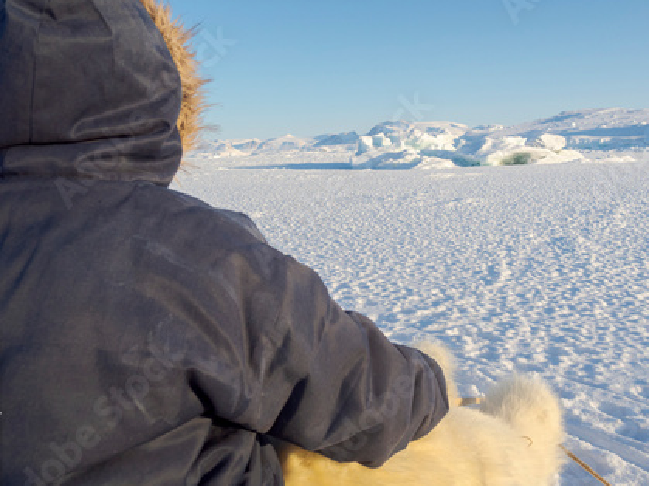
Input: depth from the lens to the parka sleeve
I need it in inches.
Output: 36.6
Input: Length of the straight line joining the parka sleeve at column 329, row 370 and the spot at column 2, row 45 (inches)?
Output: 23.8
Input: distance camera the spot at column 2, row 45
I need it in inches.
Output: 34.5
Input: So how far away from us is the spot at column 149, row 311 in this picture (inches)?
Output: 33.1
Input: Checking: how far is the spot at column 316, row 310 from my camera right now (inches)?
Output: 36.3
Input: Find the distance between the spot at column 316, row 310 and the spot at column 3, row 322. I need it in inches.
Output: 15.2
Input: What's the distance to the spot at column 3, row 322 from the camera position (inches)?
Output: 32.4
